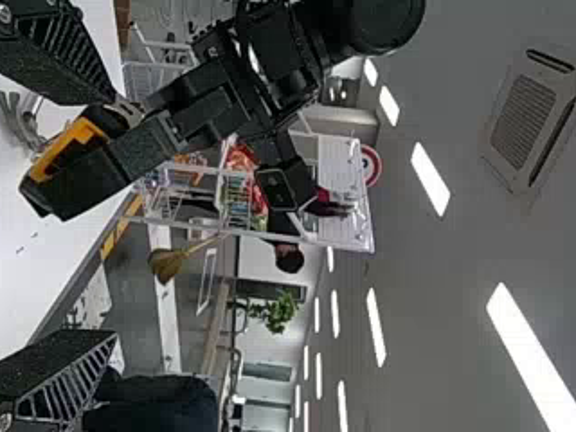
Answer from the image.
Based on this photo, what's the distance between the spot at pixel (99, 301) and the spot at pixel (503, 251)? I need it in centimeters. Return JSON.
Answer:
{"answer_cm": 282}
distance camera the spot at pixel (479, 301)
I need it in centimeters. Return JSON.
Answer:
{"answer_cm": 317}
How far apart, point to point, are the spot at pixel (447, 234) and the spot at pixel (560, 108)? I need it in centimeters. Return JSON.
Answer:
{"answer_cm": 167}
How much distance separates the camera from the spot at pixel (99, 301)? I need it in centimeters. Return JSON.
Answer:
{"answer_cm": 248}
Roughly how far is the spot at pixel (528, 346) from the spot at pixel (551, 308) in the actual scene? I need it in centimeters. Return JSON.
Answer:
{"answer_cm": 26}
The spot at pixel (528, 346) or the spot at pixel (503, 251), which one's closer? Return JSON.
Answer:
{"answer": "spot at pixel (528, 346)"}
